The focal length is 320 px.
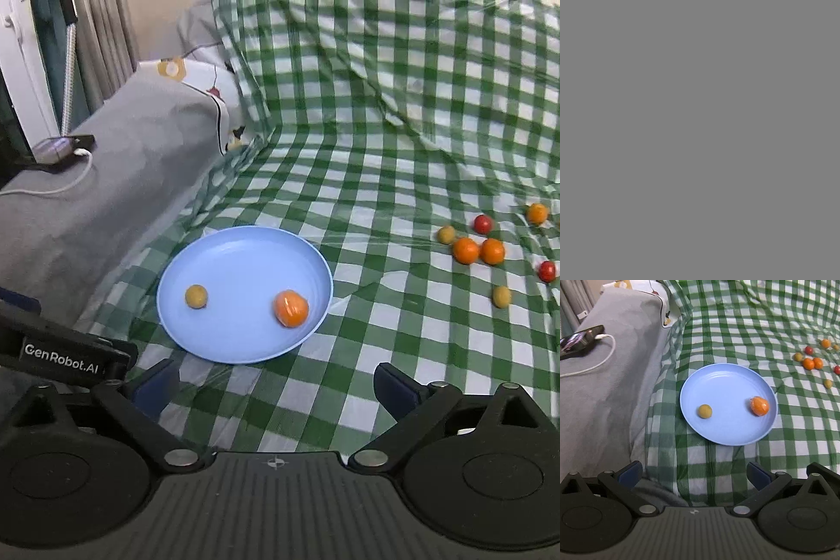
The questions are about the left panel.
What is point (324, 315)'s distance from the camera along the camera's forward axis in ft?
1.051

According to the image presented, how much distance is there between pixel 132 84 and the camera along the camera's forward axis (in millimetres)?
468

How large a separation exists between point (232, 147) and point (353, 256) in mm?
397

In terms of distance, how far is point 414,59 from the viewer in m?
0.474

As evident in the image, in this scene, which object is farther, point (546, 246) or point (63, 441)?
point (546, 246)

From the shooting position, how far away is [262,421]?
0.277 meters

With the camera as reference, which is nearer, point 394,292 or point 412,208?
point 394,292

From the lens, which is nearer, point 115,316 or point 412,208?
point 115,316

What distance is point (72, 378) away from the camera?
12.1cm

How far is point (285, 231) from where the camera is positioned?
40.9 cm

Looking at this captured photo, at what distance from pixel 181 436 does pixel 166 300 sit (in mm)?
152

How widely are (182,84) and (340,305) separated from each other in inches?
19.14

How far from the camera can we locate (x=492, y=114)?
0.478 metres

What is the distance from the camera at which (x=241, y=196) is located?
508mm

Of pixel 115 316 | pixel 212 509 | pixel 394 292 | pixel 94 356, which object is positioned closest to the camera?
pixel 212 509

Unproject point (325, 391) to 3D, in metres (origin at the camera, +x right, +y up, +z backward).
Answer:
(0.044, -0.106, -0.291)

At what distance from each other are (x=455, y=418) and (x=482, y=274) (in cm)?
37.7

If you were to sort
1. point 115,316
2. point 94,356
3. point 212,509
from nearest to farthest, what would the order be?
point 212,509 < point 94,356 < point 115,316

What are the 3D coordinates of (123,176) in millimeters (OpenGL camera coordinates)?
(-210, 141, -384)

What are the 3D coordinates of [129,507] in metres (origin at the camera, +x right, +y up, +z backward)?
(-0.025, -0.037, -0.039)

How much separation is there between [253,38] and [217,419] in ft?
2.223

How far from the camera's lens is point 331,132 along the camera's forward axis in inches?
23.67

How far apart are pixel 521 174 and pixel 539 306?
32.8cm
